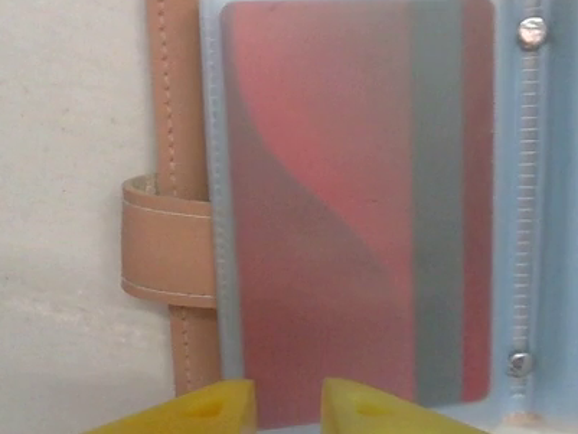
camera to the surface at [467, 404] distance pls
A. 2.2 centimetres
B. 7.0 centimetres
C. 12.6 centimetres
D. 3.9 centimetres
C. 12.6 centimetres
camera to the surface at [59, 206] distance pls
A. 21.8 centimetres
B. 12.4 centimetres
B. 12.4 centimetres
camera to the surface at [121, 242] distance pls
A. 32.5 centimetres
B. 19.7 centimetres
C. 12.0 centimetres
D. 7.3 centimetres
C. 12.0 centimetres
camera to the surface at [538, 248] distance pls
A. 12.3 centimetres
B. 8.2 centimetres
A. 12.3 centimetres
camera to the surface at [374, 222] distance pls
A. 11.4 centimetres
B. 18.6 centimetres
A. 11.4 centimetres
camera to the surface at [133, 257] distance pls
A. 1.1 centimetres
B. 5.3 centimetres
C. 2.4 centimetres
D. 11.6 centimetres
D. 11.6 centimetres
